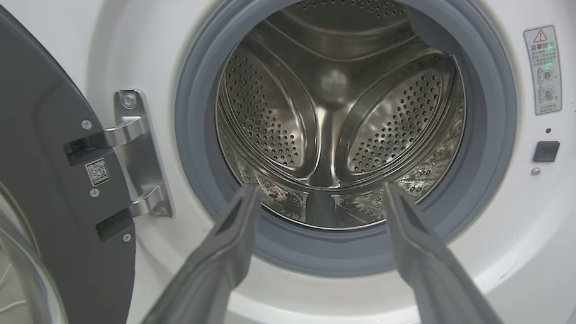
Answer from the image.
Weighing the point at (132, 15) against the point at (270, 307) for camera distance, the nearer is the point at (132, 15).
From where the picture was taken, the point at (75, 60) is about 0.296 meters away.
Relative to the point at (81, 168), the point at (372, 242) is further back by 0.118 meters.
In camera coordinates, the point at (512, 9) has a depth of 0.243 meters.
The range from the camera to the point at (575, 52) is 0.244 meters.
